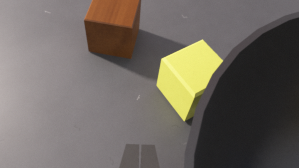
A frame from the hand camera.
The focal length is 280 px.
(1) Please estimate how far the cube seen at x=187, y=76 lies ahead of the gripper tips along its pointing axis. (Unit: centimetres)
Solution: About 4.7 cm along the axis.
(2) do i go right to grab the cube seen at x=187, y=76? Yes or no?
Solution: Yes.
